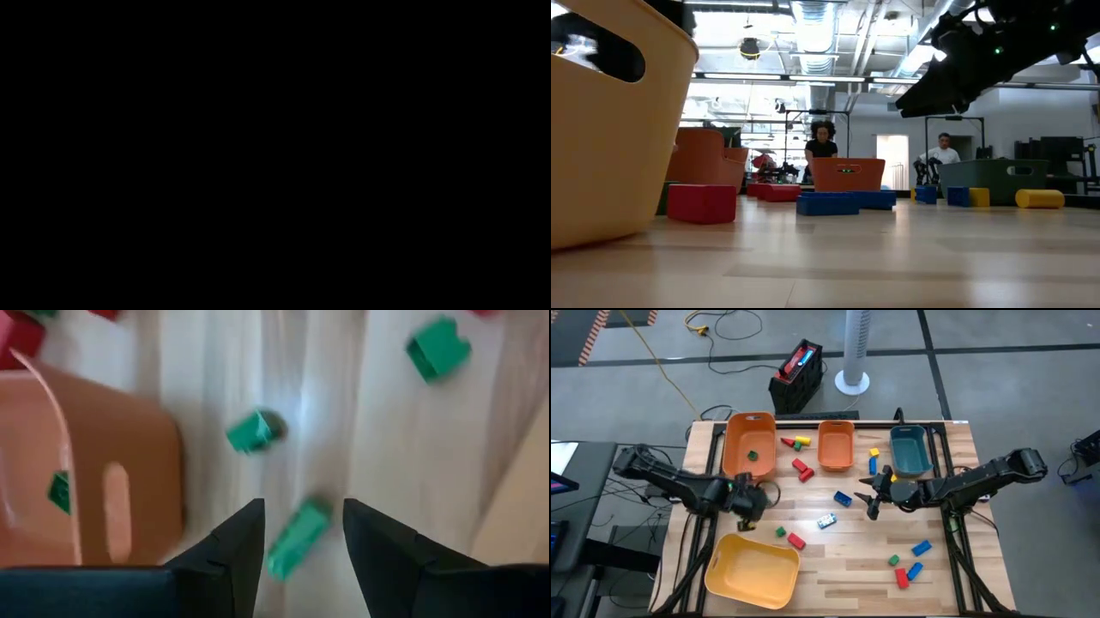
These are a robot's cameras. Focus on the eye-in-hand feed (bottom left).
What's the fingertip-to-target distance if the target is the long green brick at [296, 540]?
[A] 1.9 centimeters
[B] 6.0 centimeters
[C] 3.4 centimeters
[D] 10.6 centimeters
D
